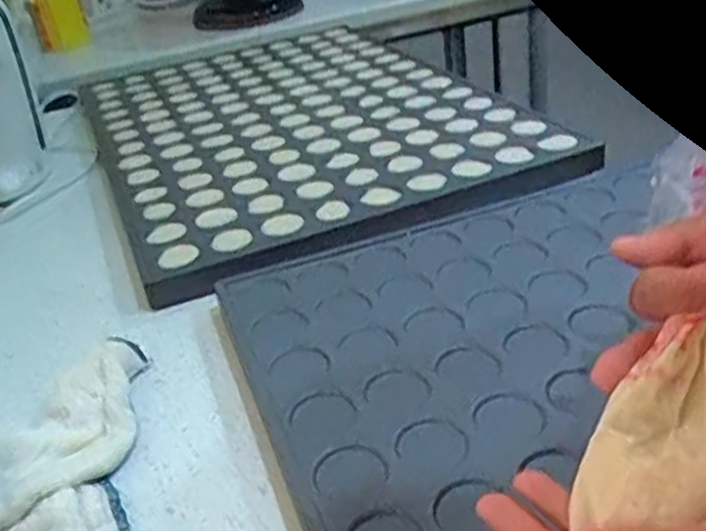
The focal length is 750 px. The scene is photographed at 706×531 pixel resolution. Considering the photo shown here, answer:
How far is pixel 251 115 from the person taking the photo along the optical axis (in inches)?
30.52

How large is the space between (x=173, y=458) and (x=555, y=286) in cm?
25.0

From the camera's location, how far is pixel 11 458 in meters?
0.399

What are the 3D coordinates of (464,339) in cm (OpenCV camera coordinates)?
(6.4, 4.2, 43.2)

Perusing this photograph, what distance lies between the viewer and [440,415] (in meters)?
0.380

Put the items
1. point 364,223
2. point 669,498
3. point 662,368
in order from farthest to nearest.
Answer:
point 364,223 → point 662,368 → point 669,498

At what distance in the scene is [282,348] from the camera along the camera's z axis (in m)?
0.444

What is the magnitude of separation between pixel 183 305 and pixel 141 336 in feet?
0.132

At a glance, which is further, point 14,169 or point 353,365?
point 14,169

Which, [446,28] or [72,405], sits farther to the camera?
[446,28]

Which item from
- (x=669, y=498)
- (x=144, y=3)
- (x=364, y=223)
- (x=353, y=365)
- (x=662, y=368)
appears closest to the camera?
(x=669, y=498)

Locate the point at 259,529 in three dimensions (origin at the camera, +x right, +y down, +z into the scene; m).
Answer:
(-0.045, 0.128, 0.365)

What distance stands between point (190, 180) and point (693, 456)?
0.500 m

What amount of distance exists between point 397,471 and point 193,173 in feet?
1.298

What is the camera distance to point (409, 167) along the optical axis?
636 millimetres

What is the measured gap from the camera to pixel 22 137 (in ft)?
2.271

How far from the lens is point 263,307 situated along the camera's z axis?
48.3 cm

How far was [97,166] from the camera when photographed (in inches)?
29.02

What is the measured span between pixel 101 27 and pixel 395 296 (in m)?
0.887

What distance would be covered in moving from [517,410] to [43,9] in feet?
2.714

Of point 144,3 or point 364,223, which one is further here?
point 144,3

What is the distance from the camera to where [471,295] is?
467mm

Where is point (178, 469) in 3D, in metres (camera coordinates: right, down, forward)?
(-0.094, 0.110, 0.406)
